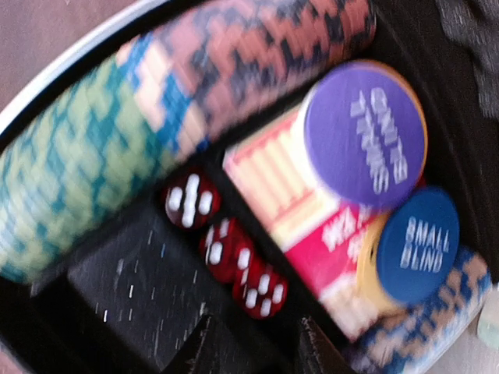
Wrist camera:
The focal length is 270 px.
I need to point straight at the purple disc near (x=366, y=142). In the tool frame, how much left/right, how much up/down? 33 mm to the right; 69 mm up.
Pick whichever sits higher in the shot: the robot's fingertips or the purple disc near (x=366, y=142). The purple disc near (x=366, y=142).
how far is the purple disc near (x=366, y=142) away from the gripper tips 77 mm.
